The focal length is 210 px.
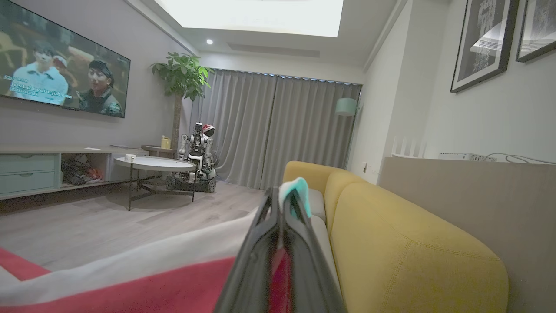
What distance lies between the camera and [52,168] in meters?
1.645

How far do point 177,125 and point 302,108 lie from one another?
1.840 m

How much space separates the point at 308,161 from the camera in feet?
10.506

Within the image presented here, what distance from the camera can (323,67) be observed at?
10.555 ft

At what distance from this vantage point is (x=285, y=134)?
10.878 ft

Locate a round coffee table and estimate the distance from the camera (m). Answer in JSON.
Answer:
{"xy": [152, 164], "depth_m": 1.868}

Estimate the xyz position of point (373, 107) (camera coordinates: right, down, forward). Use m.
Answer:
(0.972, -0.491, 2.161)

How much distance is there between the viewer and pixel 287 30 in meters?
2.663

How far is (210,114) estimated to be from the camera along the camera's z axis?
357.6cm

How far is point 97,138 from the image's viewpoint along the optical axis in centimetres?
218.4

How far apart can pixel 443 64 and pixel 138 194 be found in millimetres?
2900

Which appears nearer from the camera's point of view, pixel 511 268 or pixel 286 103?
pixel 511 268

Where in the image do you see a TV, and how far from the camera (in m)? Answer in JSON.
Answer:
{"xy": [61, 78], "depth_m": 1.785}

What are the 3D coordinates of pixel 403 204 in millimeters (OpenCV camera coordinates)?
(457, 174, 769)

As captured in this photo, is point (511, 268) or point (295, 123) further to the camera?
point (295, 123)

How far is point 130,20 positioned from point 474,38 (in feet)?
10.529

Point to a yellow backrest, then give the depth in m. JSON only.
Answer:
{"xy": [404, 243], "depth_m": 0.510}

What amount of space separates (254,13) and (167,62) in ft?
4.779

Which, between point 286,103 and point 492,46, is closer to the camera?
point 492,46

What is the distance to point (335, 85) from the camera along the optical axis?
3.186 meters
